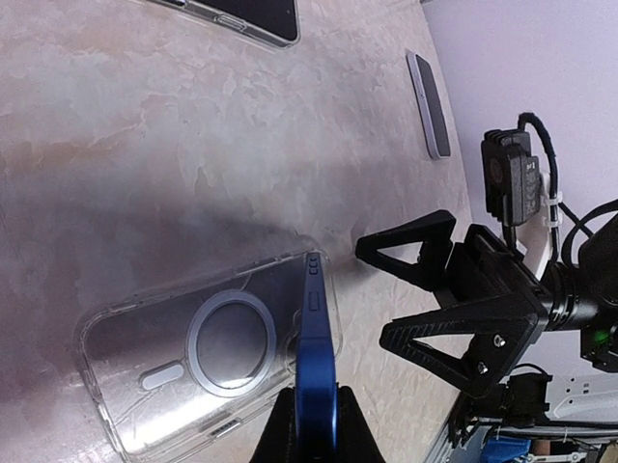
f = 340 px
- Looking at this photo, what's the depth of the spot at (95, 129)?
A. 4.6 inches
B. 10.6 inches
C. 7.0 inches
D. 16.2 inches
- A
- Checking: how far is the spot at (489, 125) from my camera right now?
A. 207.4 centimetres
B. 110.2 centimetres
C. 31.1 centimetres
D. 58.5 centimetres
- D
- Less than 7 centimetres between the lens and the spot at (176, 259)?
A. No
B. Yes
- A
